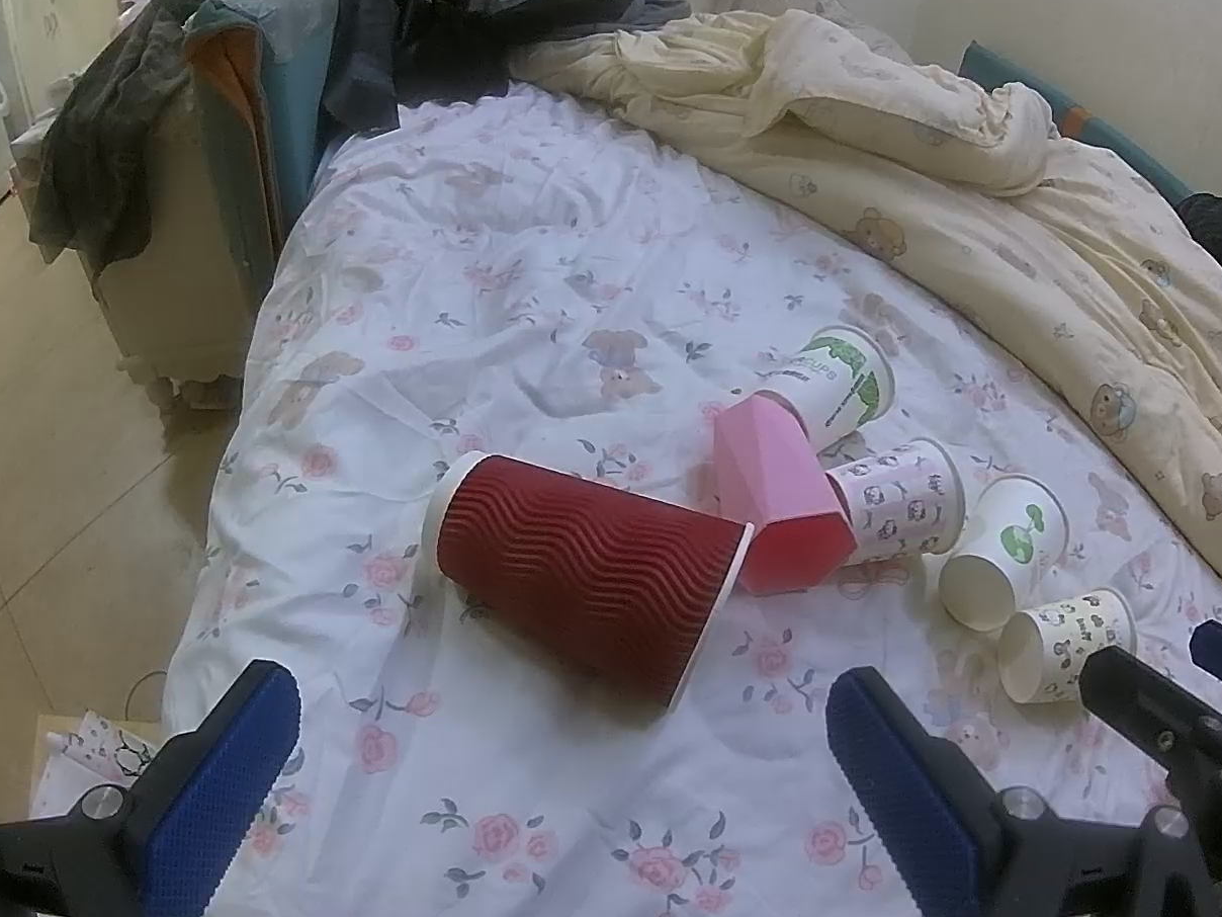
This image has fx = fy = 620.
Q: Tell me the width of the red ribbed paper cup at (616, 578) in the real world. Answer in cm.
A: 7.1 cm
Q: what is distance between the red ribbed paper cup at (616, 578) and the floral bedsheet at (487, 885)
Answer in cm.
A: 12.9 cm
Q: What distance is the floral bedsheet at (487, 885) from the camera at (cm)?
A: 20.0 cm
